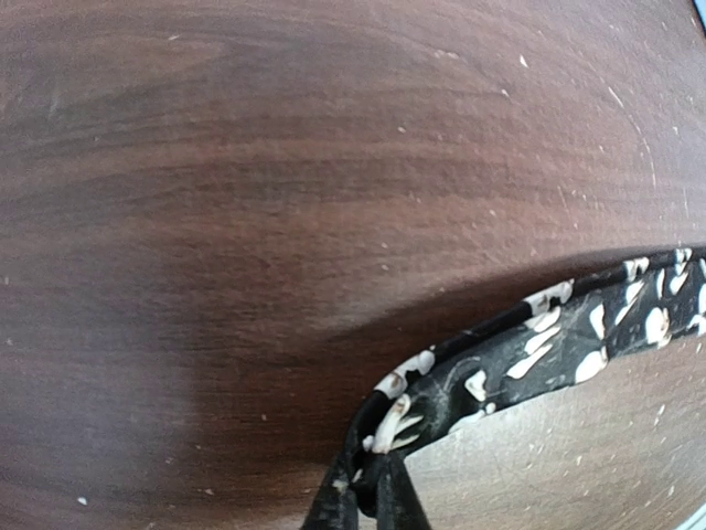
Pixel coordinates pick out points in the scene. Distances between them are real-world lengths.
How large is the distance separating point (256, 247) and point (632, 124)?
18.3cm

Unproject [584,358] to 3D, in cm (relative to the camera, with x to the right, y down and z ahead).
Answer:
(8.6, 3.2, 12.5)

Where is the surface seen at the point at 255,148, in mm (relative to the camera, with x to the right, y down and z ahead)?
(-32, -37, 102)

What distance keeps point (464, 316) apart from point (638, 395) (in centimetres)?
11.7

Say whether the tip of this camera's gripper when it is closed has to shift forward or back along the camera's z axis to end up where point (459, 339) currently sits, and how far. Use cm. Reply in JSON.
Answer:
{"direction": "forward", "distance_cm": 2.3}

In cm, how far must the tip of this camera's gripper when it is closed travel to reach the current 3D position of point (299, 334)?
4.2

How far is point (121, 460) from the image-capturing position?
0.302 feet

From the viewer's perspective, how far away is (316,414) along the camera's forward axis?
10.7 cm

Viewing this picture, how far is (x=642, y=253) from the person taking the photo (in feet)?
0.464

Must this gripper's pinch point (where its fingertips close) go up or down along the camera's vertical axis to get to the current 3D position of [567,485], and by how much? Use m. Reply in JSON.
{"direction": "down", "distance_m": 0.044}

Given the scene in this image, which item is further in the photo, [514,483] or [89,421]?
[514,483]

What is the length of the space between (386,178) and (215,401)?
0.279 ft

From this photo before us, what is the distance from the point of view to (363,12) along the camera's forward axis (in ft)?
0.357

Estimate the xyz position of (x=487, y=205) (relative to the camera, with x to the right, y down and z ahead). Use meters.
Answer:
(0.042, -0.024, 0.120)

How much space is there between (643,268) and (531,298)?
70 mm

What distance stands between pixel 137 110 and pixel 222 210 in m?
0.044

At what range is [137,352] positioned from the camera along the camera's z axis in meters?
0.094

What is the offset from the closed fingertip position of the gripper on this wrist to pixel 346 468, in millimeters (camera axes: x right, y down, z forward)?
(-5, -7, -14)

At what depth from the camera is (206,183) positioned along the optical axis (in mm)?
99

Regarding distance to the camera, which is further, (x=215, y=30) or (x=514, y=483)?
(x=514, y=483)

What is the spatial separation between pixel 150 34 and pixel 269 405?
0.127 m

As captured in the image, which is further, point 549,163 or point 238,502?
point 549,163

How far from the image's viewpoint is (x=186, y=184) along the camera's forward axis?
9.7 centimetres

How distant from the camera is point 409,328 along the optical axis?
0.374 ft

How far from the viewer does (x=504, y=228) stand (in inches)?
4.79
